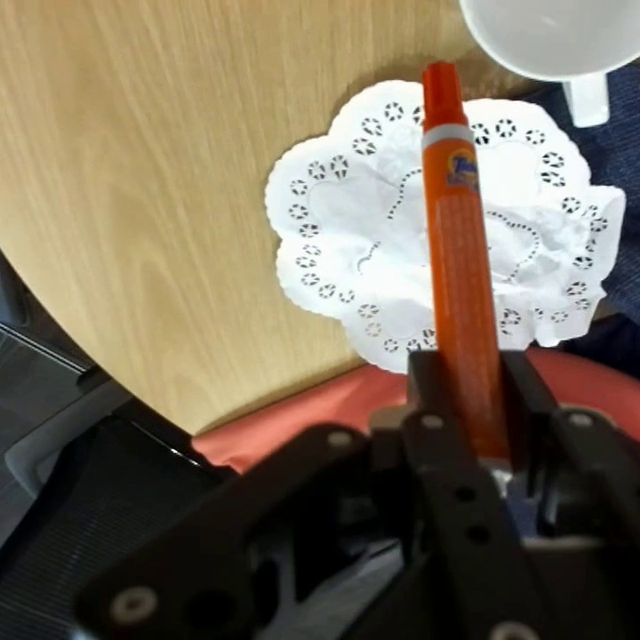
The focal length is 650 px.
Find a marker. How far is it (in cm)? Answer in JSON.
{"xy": [463, 267], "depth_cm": 16.4}
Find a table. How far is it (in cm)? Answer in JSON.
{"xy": [76, 169], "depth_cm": 41.3}
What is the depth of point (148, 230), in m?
0.45
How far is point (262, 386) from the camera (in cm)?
55.9
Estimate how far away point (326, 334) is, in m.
0.51
